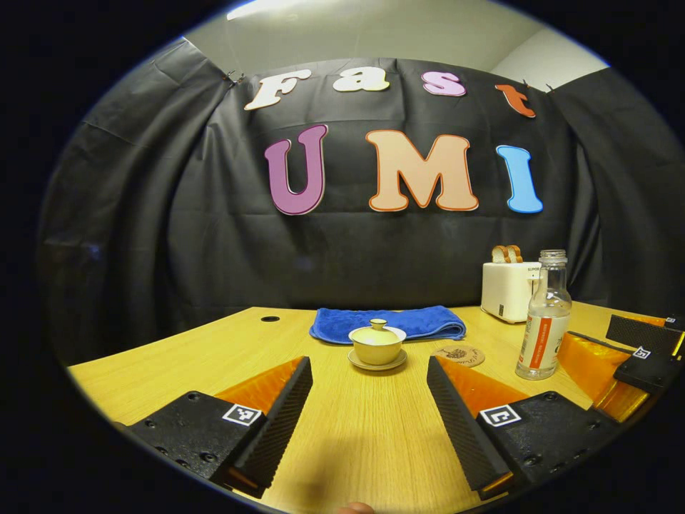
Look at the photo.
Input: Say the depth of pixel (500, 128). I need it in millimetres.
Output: 557 mm.
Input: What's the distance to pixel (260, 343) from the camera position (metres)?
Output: 0.406 m.
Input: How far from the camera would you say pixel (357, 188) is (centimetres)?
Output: 64.5 cm.
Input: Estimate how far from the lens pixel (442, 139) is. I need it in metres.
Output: 0.587 m.
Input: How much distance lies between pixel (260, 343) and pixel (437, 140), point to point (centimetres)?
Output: 78.2 cm.
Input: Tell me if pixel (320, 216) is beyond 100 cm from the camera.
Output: No.
